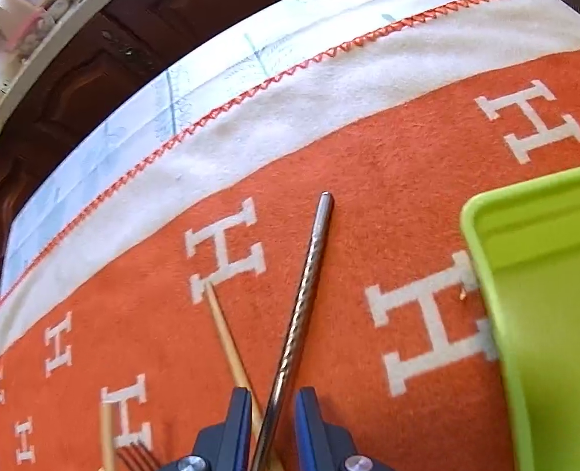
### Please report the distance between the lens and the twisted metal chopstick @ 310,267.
Close to 6 inches.

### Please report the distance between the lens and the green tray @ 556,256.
Close to 4 inches.

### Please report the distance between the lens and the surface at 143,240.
Close to 8 inches.

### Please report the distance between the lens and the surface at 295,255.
Close to 6 inches.

